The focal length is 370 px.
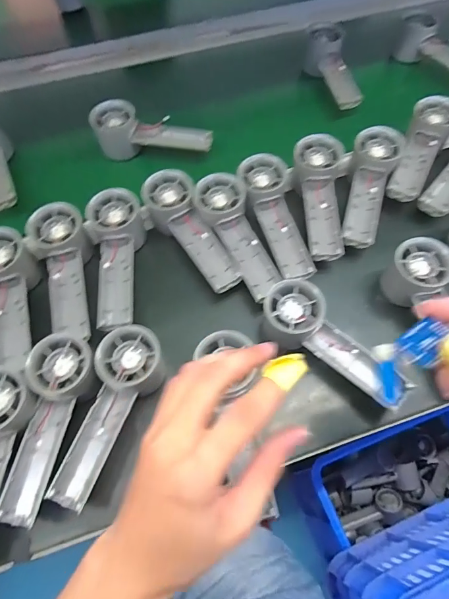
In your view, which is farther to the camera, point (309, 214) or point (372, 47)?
point (372, 47)

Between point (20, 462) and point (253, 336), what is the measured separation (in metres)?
0.252

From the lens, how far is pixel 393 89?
25.03 inches

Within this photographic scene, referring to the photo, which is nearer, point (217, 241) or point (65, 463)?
point (65, 463)

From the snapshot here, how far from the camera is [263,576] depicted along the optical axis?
0.443 meters

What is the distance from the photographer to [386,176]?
44.2 centimetres

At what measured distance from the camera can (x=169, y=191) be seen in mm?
431

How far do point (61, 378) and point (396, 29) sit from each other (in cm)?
69.0

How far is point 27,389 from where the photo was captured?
32.8 cm

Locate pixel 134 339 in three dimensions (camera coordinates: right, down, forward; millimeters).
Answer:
(-87, 39, 356)

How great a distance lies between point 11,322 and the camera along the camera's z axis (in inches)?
15.11

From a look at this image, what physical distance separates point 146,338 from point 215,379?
0.163m

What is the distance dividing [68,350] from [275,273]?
0.736 feet

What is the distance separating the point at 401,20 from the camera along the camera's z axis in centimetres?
56.6

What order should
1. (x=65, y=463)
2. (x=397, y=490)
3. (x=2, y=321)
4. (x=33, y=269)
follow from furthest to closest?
(x=397, y=490), (x=33, y=269), (x=2, y=321), (x=65, y=463)

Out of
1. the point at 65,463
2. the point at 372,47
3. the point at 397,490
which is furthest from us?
the point at 397,490

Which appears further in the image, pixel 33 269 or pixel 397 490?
pixel 397 490

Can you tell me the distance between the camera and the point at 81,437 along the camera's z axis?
0.334 m

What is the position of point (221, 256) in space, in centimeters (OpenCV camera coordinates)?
(-0.3, -4.9, 42.0)

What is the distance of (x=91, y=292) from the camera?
1.295 feet

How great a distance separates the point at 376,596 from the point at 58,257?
1.865 ft

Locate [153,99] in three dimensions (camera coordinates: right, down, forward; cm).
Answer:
(-21.1, -59.1, 109.3)

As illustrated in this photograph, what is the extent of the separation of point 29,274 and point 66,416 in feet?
0.554
